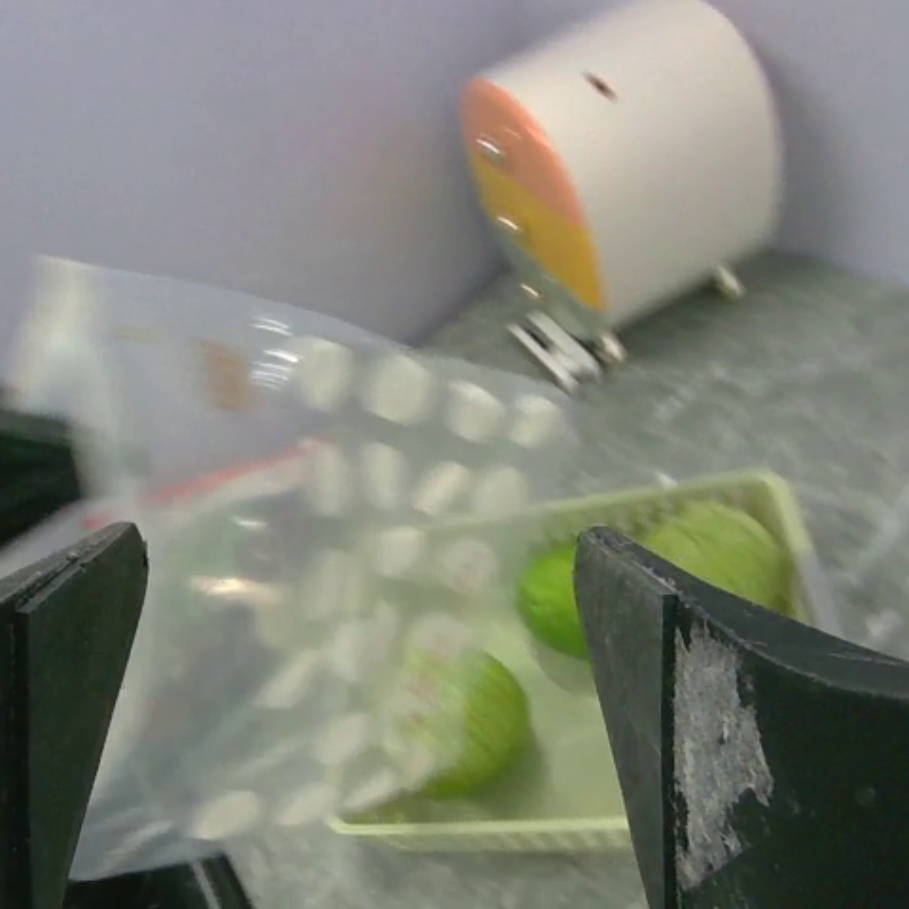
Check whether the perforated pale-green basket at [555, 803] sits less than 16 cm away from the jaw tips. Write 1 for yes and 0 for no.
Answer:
0
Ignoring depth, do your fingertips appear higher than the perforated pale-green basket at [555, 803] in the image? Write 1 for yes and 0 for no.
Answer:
1.
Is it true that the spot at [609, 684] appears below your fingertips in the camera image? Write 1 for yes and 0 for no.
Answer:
1.
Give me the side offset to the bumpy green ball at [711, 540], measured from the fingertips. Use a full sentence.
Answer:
The side-to-side move that centers the gripper on the bumpy green ball at [711, 540] is 19.3 cm to the right.
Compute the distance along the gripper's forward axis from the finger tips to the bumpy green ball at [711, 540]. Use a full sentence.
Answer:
In the gripper's forward direction, the gap from the tips to the bumpy green ball at [711, 540] measures 15.4 cm.
